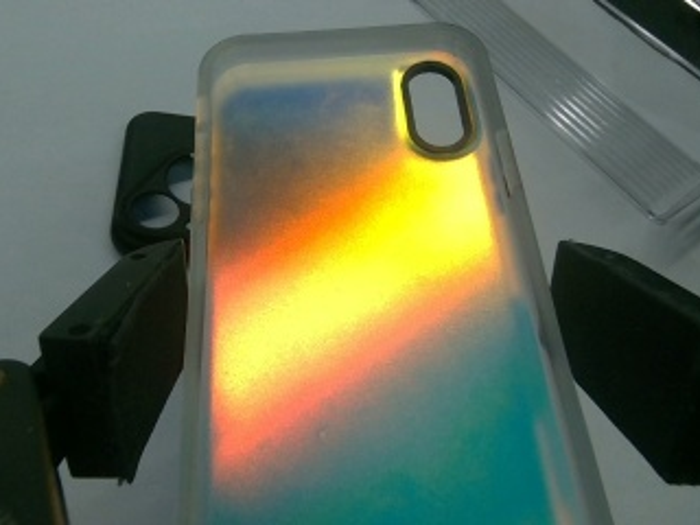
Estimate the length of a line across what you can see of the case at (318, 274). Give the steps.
Physical size ≈ 6.6 cm
Edges: (191, 274), (543, 274)
Size in the image = 543 - 191 = 352 px
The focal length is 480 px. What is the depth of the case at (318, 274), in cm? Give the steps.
Depth = focal length × physical size / size in the image = 480 × 6.6 / 352 = 9.0 cm
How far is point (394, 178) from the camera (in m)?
0.098
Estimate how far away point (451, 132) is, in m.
0.281
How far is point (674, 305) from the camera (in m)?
0.067
